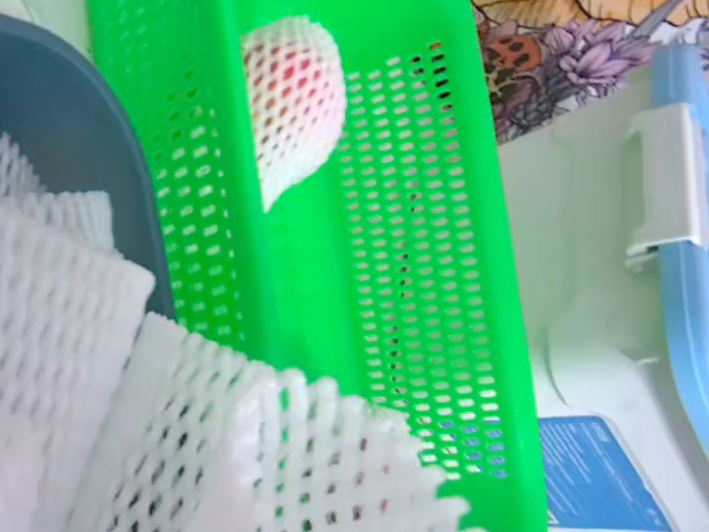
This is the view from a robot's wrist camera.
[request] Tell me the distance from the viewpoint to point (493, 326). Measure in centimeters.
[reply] About 47.7 cm.
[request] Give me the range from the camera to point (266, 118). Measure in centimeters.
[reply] Maybe 37.2 cm.
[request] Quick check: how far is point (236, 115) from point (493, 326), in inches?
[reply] Looks like 10.0 in.
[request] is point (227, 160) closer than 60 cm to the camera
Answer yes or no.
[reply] Yes
